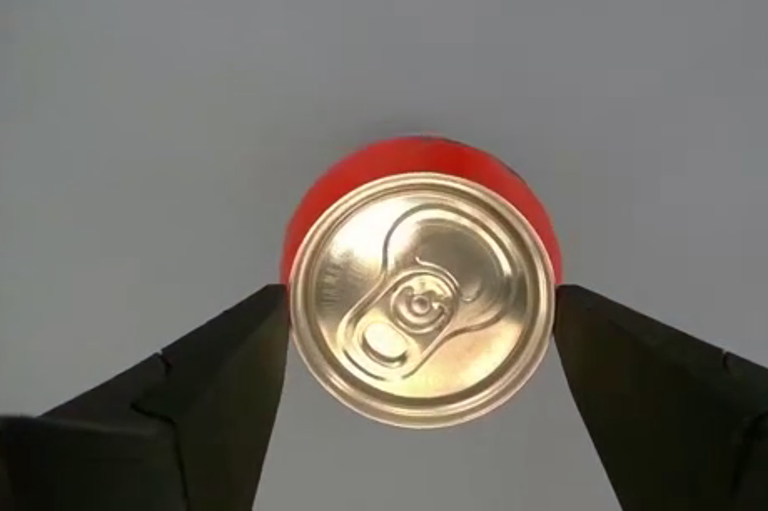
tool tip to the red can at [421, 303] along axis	1 centimetre
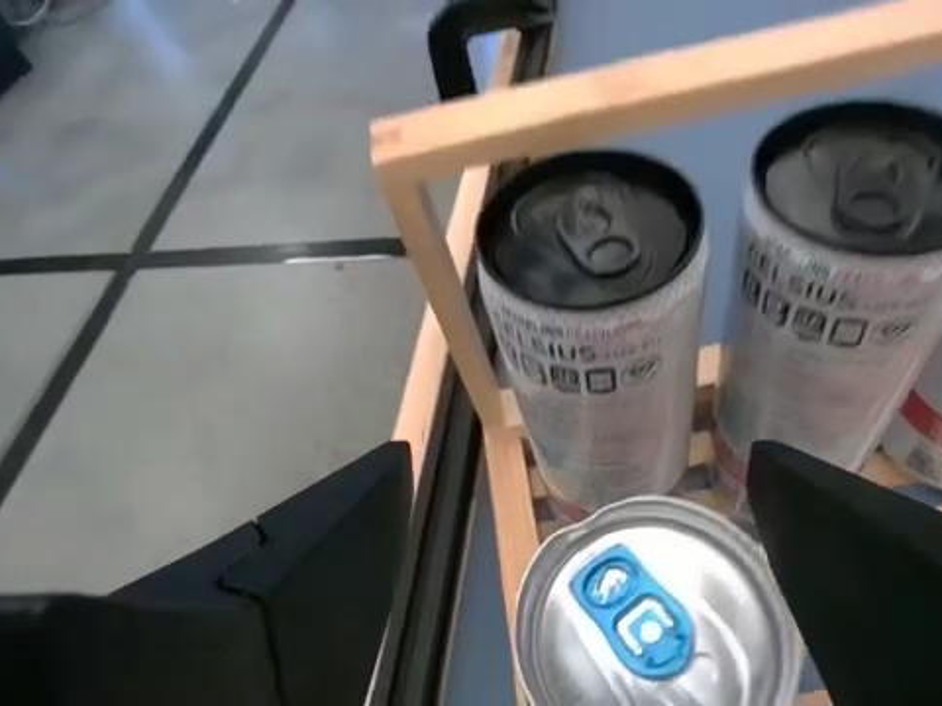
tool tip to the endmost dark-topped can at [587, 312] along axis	4 centimetres
